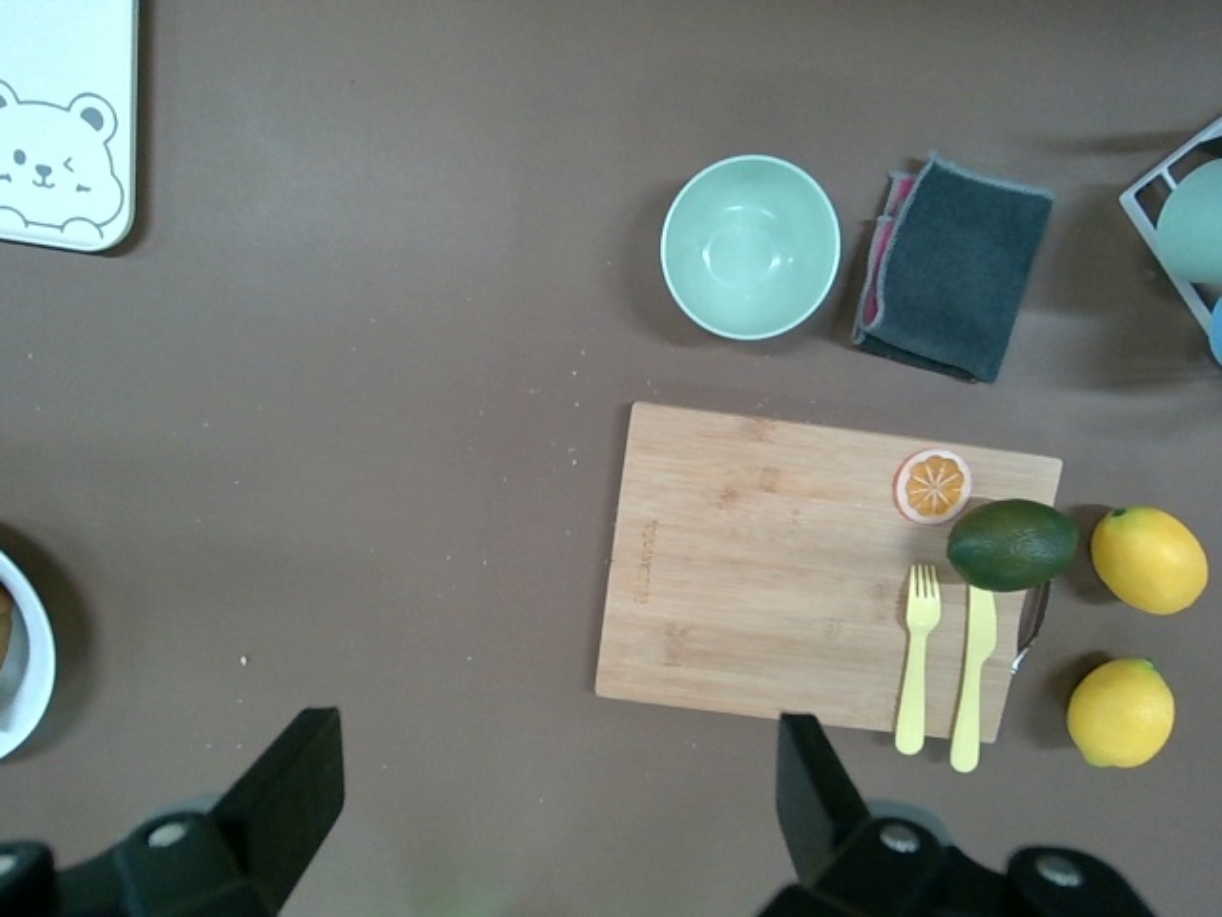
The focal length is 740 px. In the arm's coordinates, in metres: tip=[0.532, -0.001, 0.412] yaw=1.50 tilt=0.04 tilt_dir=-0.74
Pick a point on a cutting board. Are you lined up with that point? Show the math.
Cutting board: pixel (802, 564)
Going straight down, the gripper lands at: (610, 458)
Gap right in the image ≈ 0.147 m
Gap up in the image ≈ -0.082 m
Image right, in the arm's axes = (cos(yaw), sin(yaw)) = (cos(1.50), sin(1.50)) = (0.071, 0.997)
Image up, in the arm's axes = (-sin(yaw), cos(yaw)) = (-0.997, 0.071)
Move = gap right · image right + gap up · image up = 0.147 · (0.071, 0.997) + (-0.082) · (-0.997, 0.071) = (0.092, 0.141) m
Goal = tip + move = (0.532, -0.001) + (0.092, 0.141) = (0.624, 0.140) m
Length of the move = √(0.092² + 0.141²) = 0.168 m
Lined up (within 0.02 m)? 0.168 ≥ 0.02, so no
